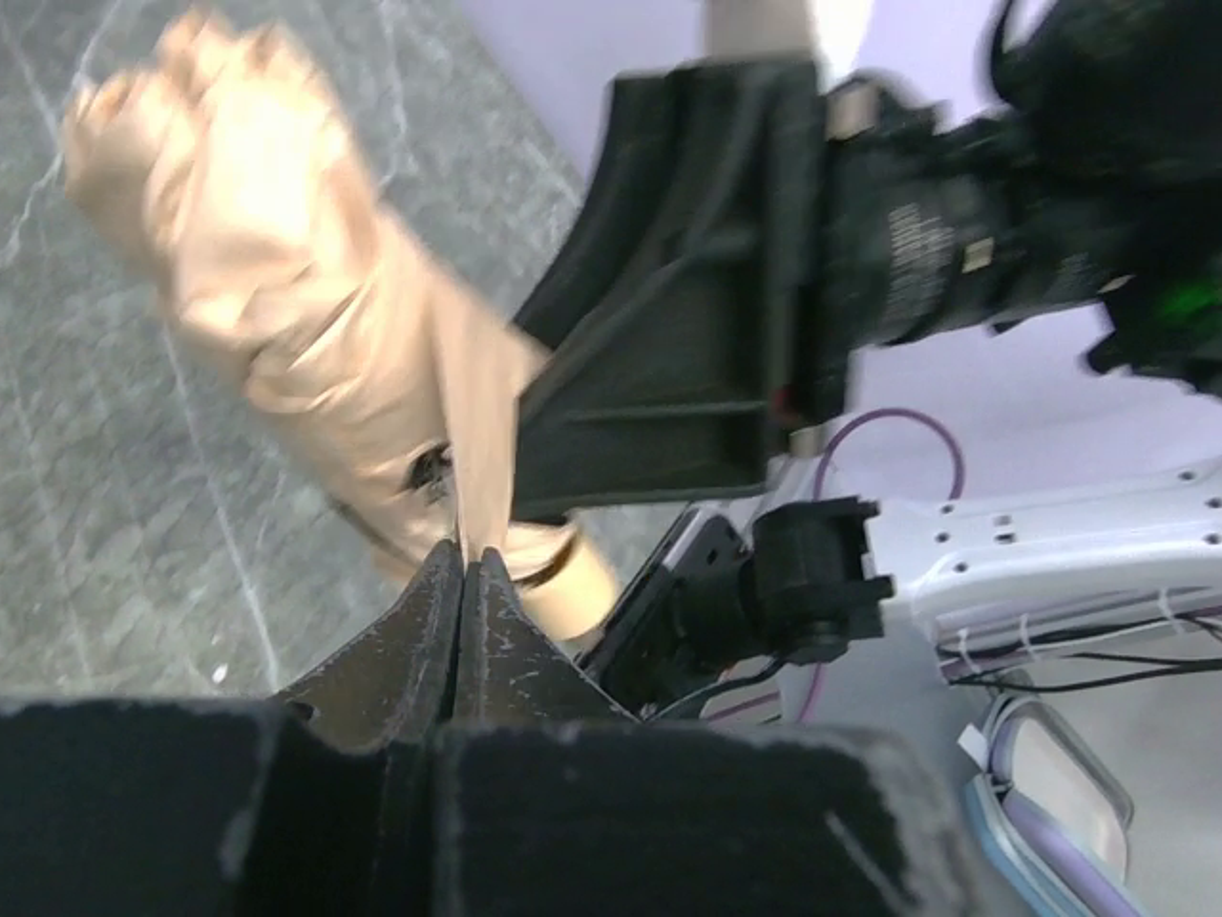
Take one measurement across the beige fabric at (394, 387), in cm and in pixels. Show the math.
Actual size ≈ 16.9 cm
Endpoints: (142, 69), (587, 630)
Size in pixels = √((587 − 142)² + (630 − 69)²) = 716 px
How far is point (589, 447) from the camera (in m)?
0.206
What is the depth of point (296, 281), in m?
0.154
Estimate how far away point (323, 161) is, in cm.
15.5
